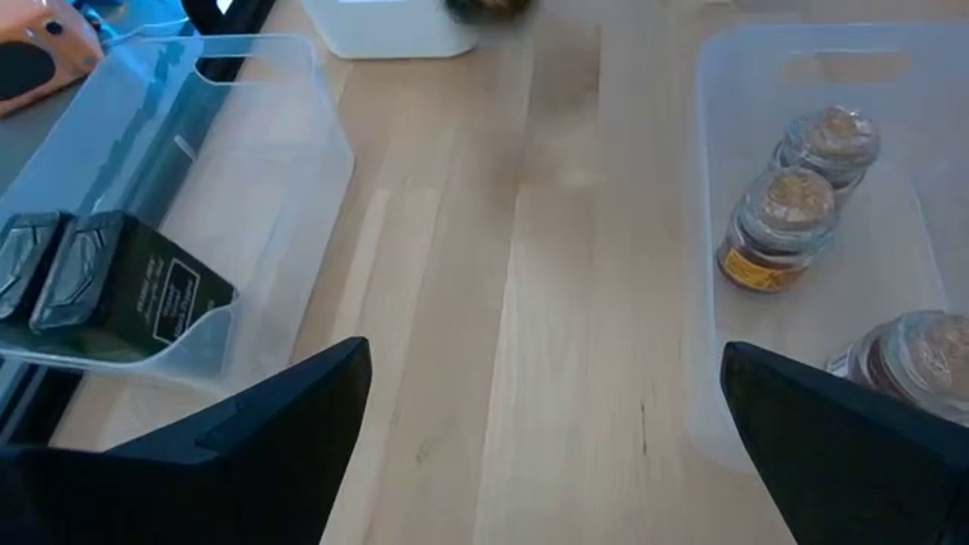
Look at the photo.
(1) If a laser pointer's dot moved from the dark boxy spice located at (x=129, y=292) to the round tan-topped spice jar located at (x=785, y=214) on a screen displaying this picture, would it travel right or left?
Solution: right
(2) Which arrow key, right or left, moves a cursor on this image from the dark boxy spice located at (x=129, y=292) toward the round tan-topped spice jar located at (x=785, y=214)?
Solution: right
(3) If the gripper is at the image centre, which way, right or left, must it move in the image to get away from the yellow label located at (x=751, y=274)?
Solution: left
